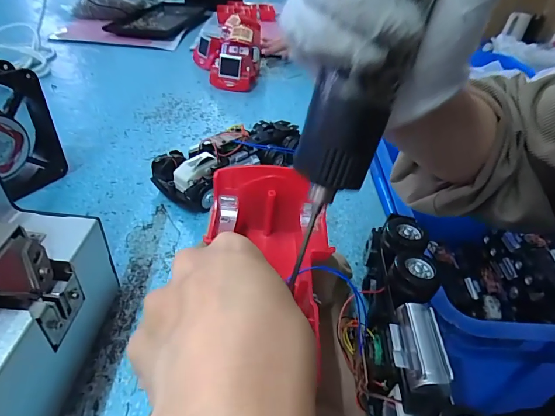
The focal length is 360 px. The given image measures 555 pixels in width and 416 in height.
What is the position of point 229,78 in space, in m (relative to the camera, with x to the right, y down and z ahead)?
(-0.084, -0.226, 0.621)

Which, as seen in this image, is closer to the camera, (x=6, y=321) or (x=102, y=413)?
(x=6, y=321)

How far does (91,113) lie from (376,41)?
1.646 ft

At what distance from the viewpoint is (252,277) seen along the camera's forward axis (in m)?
0.138

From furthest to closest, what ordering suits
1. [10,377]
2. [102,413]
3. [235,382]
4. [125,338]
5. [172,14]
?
[172,14] → [125,338] → [102,413] → [10,377] → [235,382]

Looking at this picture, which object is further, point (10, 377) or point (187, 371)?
point (10, 377)

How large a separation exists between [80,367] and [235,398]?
20.2 centimetres

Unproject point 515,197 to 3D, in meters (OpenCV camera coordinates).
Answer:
(0.187, -0.008, 0.280)

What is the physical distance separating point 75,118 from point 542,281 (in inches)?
32.58

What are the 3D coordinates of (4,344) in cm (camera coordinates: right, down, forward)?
(-13.0, 6.5, 17.0)

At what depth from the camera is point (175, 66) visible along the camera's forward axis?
69.1 cm

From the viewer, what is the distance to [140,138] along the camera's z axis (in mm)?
476

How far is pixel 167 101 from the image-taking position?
0.573 meters

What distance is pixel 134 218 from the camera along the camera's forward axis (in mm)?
359

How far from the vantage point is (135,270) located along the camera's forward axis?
12.14 inches

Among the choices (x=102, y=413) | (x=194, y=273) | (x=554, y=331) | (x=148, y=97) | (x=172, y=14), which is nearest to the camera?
(x=194, y=273)

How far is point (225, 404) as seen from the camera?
0.090m

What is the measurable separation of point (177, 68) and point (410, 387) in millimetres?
665

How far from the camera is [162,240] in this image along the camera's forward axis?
339 millimetres

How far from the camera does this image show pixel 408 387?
0.187 meters

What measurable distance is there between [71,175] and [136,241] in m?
0.137

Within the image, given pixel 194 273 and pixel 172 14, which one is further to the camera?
pixel 172 14

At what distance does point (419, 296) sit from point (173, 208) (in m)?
0.254
